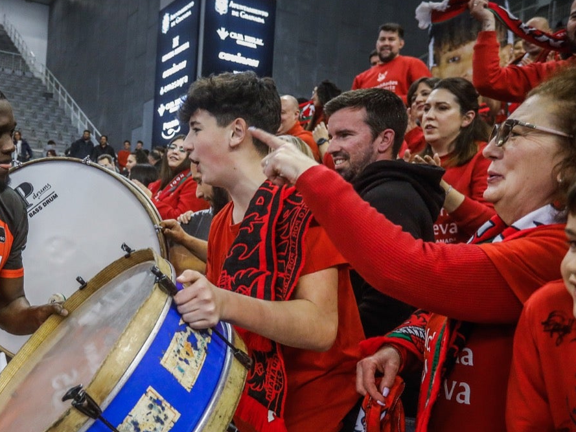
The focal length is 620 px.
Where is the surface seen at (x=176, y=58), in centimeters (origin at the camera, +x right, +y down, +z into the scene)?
(-216, -301, 1196)

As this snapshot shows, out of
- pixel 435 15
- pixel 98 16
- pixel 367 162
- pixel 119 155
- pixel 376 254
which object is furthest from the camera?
pixel 98 16

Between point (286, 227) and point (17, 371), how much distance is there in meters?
0.88

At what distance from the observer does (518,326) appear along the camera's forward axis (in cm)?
125

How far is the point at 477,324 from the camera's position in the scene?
1417 millimetres

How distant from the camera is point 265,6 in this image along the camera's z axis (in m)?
12.0

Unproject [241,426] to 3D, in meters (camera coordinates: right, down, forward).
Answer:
(-0.14, 0.63, 1.81)

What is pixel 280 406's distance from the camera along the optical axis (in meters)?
1.64

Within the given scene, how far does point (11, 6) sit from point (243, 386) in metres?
25.7

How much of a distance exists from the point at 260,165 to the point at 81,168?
1.13 m

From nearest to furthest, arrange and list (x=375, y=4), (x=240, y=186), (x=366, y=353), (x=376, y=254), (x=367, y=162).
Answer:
(x=376, y=254)
(x=366, y=353)
(x=240, y=186)
(x=367, y=162)
(x=375, y=4)

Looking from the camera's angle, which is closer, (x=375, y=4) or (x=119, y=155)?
(x=119, y=155)

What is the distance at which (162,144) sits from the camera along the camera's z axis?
12043 mm

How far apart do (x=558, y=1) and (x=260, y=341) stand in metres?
15.1

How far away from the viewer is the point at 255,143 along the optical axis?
2.13 meters

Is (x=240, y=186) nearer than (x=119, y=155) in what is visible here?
Yes

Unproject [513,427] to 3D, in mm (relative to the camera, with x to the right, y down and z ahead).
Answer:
(426, 404, 1202)

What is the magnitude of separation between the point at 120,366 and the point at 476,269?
2.49ft

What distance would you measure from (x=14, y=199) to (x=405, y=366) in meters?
1.47

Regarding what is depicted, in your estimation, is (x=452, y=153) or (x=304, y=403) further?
(x=452, y=153)

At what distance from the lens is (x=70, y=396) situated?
1.22m

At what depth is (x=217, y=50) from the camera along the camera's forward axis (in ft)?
36.8

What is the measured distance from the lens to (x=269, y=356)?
5.70ft
